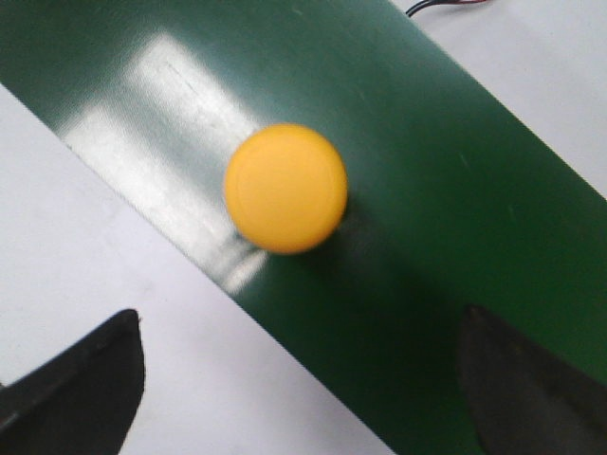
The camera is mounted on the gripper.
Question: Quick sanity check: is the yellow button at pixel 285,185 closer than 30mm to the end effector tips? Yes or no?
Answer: No

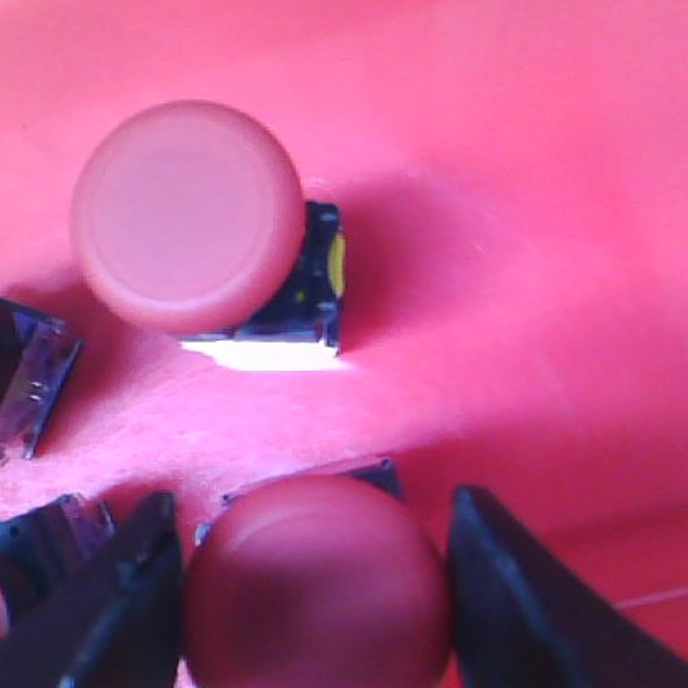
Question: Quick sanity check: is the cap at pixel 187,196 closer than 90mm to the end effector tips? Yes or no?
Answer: Yes

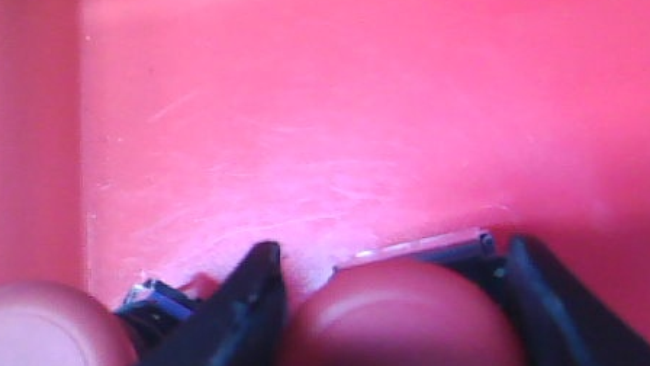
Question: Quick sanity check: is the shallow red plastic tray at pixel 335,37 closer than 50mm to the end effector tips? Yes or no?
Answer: No

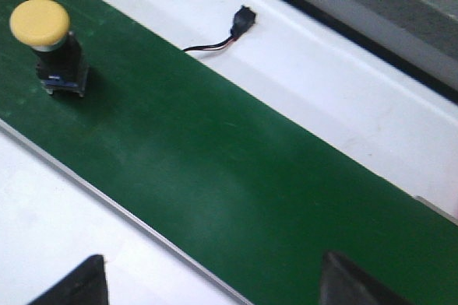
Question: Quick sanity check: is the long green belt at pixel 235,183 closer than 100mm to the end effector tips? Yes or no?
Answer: No

